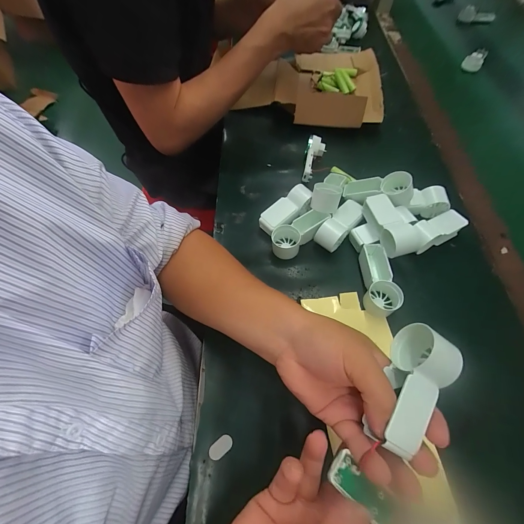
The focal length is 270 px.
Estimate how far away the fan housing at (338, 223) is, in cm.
40.2
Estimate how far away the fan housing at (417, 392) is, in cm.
20.5
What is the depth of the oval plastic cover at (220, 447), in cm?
28.6
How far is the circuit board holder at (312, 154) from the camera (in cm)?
46.4
